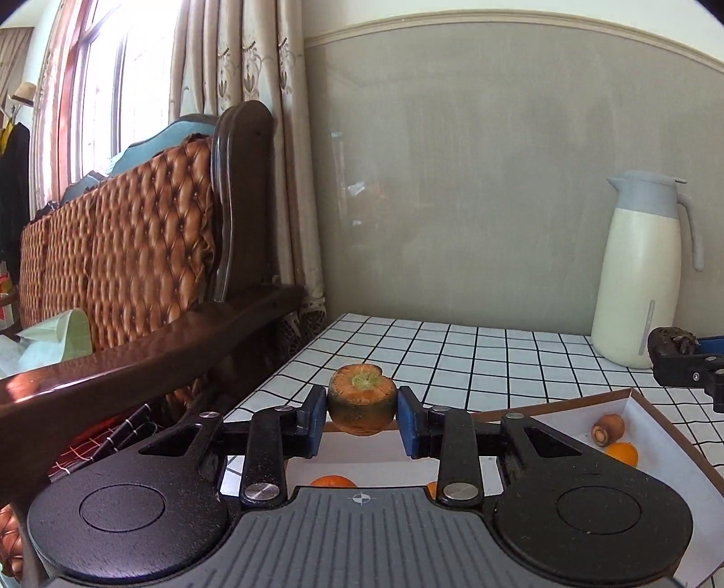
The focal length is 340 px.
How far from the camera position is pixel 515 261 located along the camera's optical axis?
519 millimetres

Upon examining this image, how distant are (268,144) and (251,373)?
0.395 metres

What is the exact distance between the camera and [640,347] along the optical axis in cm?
34.5

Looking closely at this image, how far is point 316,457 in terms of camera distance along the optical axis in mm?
262

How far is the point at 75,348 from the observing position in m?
0.579

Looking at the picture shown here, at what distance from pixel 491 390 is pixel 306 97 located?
56.9cm

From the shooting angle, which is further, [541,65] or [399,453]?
[541,65]

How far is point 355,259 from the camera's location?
626 mm

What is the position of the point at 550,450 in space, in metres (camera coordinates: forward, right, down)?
(0.076, 0.051, 0.037)

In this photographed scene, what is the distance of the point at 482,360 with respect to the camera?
436mm

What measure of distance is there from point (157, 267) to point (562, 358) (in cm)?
66.7

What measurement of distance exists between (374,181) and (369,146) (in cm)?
6.5

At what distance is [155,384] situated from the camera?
0.308 m

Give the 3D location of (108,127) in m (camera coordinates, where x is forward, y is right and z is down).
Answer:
(0.912, -1.012, -0.739)

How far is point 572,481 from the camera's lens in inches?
2.22

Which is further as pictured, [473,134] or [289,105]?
[289,105]

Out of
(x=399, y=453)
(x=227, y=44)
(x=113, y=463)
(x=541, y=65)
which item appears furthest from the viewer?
(x=227, y=44)
